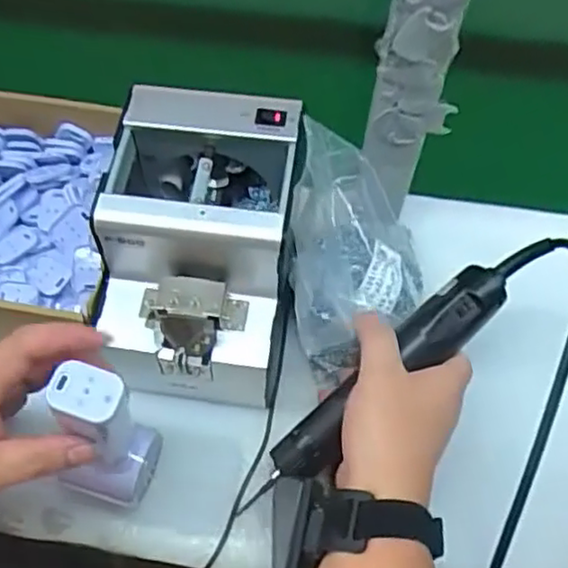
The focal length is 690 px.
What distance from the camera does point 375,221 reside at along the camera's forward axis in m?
0.577

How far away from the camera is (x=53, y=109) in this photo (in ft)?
1.892

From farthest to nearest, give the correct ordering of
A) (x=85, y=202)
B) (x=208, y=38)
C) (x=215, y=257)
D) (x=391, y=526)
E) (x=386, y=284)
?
(x=208, y=38) → (x=85, y=202) → (x=386, y=284) → (x=215, y=257) → (x=391, y=526)

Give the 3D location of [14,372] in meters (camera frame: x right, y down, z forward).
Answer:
(-0.147, 0.048, 0.365)

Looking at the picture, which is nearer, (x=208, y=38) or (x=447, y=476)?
(x=447, y=476)

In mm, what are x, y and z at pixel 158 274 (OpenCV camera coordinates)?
(-87, -7, 473)

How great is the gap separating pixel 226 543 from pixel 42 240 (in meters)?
0.284

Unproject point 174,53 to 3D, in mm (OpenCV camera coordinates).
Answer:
(-125, -260, 788)

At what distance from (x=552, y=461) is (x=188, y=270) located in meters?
0.292

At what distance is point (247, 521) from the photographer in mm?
476

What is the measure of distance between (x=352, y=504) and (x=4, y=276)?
33.2cm

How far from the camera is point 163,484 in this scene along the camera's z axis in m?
0.492

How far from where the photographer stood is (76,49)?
0.813m

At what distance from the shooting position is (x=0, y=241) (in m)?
0.570

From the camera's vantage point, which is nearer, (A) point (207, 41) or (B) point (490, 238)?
(B) point (490, 238)

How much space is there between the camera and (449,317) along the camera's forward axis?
1.582ft

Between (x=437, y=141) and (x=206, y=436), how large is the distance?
0.466 m

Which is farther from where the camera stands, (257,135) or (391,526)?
(257,135)

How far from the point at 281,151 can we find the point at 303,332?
0.409 ft

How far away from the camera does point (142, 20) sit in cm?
77.0

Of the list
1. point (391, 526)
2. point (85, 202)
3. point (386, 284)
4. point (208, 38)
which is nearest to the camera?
point (391, 526)

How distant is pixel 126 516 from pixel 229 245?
0.679 ft

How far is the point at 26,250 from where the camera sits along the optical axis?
22.10 inches
